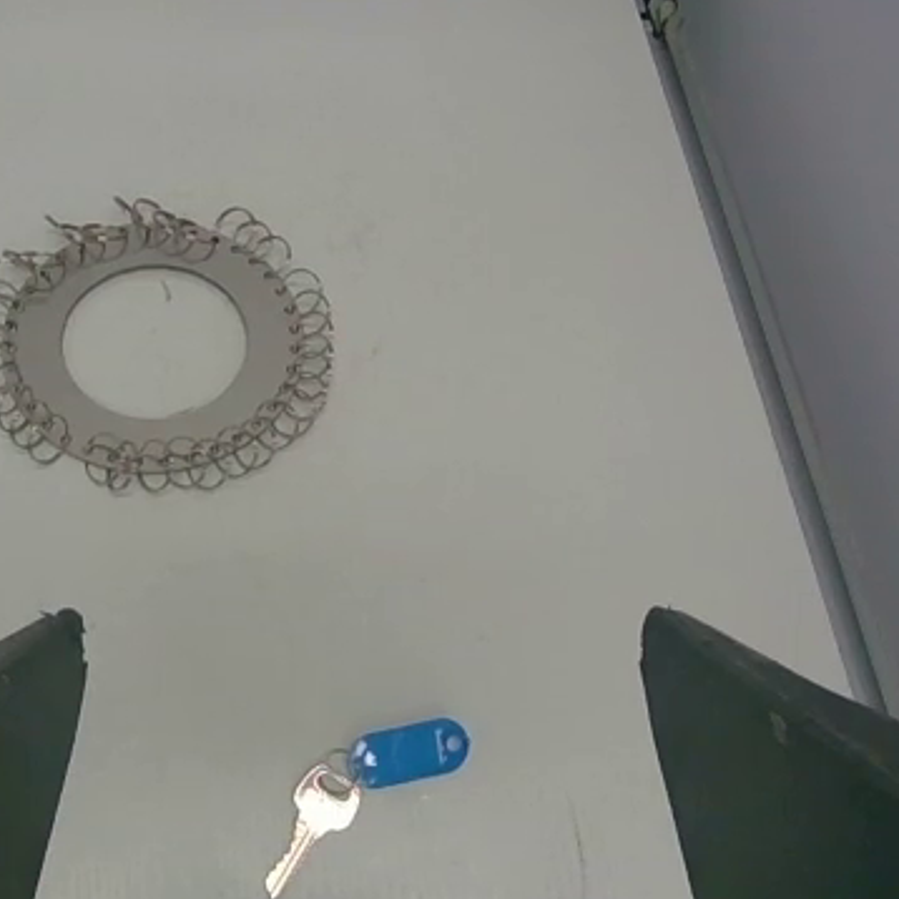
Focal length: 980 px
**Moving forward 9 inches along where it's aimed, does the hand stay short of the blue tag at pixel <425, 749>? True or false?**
False.

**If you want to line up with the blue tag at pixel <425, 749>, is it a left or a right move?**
Right for the blue tag at pixel <425, 749>.

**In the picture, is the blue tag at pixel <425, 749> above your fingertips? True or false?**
False.

